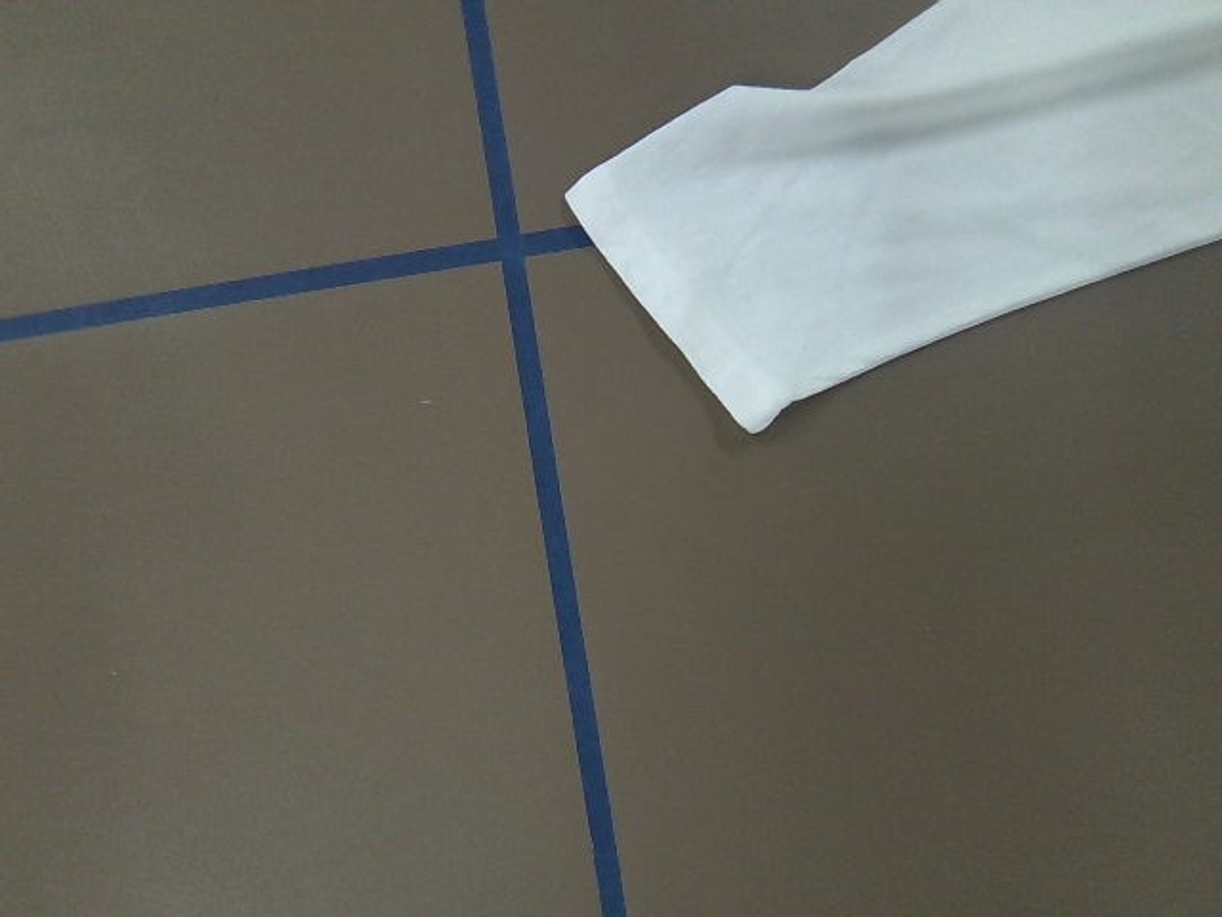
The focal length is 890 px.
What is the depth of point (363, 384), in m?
0.380
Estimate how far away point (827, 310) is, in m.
0.375
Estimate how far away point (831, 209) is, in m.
0.377
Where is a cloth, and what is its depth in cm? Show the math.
Position in the image: (1020, 151)
Edge pixels: (873, 48), (986, 320)
Size in pixels = √((986 - 873)² + (320 - 48)²) = 295 px
Physical size ≈ 12.5 cm
Depth = focal length · physical size / size in pixels = 890 · 12.5 / 295 = 37.7 cm
